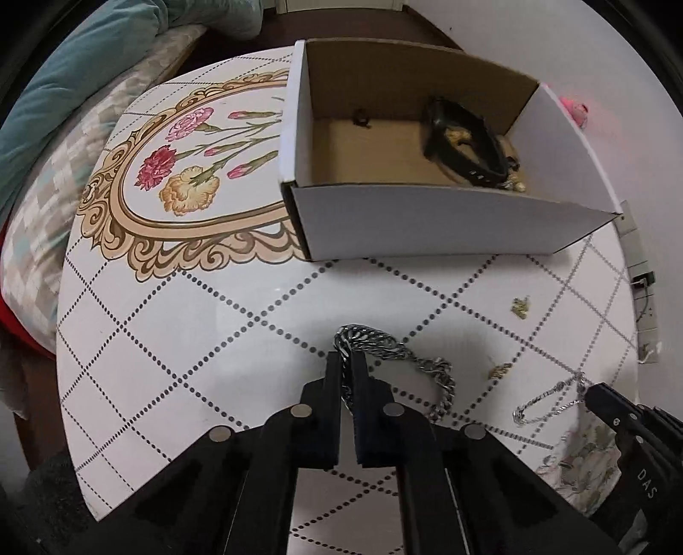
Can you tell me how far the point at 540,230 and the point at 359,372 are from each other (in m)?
0.116

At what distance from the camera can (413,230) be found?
0.108m

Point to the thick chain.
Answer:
(427, 368)

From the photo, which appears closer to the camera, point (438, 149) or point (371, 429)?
point (371, 429)

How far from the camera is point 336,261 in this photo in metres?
0.140

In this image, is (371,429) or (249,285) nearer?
(371,429)

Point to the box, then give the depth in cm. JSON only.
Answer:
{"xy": [427, 222], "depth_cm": 10.0}

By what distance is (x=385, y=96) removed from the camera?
0.143m

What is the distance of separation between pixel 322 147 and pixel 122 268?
0.165 m

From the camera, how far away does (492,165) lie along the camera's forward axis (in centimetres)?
14.0

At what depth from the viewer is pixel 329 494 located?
0.111 m

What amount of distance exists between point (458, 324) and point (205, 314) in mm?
140

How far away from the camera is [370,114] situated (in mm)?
158

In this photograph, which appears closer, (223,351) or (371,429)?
(371,429)

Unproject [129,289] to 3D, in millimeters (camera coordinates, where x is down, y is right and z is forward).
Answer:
(0, -145, 133)

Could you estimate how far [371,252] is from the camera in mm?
133

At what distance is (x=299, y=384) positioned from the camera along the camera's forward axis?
0.126 metres

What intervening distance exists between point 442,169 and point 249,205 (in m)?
0.127

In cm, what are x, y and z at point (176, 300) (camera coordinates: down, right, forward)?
(0.6, -10.0, 13.3)
